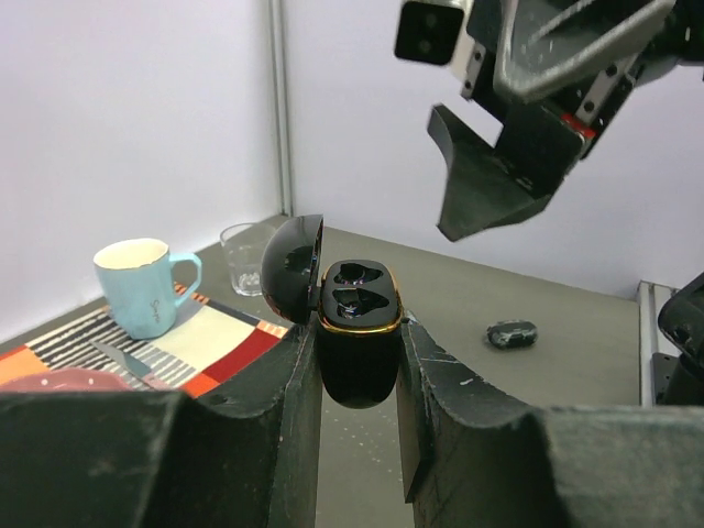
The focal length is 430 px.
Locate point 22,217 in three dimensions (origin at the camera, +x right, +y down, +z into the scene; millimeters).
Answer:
(-440, -62, 557)

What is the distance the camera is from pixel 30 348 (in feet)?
1.674

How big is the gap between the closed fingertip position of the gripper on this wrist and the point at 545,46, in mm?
123

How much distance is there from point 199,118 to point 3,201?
13.02 inches

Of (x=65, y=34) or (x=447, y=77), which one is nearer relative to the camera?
(x=65, y=34)

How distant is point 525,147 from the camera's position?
246 mm

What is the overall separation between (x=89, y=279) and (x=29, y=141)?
0.696ft

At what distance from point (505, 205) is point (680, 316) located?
11.32 inches

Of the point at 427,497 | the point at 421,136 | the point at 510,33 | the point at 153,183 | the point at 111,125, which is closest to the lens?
the point at 427,497

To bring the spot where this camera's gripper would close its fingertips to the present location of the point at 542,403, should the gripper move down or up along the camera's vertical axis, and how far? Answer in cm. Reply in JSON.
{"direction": "down", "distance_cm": 13.1}

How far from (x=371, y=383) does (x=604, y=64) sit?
151 millimetres

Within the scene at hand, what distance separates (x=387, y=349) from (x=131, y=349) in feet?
1.655

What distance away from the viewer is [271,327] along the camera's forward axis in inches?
21.97

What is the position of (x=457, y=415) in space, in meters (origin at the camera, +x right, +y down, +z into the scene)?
(0.014, 0.022, 0.062)

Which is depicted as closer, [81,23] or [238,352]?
[238,352]

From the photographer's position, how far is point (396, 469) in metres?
0.388

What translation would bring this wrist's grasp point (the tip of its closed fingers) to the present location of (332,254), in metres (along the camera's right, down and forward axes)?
(-0.046, -0.037, 0.630)

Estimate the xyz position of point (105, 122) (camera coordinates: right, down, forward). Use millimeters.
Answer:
(-368, -207, 620)

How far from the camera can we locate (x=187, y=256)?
21.25 inches

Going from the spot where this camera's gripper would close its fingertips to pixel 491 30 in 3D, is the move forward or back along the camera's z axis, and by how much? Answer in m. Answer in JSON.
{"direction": "forward", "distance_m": 0.088}

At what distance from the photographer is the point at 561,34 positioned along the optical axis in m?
0.164

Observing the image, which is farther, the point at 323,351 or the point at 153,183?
the point at 153,183

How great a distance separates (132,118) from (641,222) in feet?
2.652

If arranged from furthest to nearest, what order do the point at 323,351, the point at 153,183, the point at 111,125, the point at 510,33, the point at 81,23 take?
the point at 153,183 > the point at 111,125 > the point at 81,23 > the point at 510,33 > the point at 323,351

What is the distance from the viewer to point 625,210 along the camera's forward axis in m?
0.673

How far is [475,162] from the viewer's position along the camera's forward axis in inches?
9.76

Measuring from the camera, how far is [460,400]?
2.90 inches
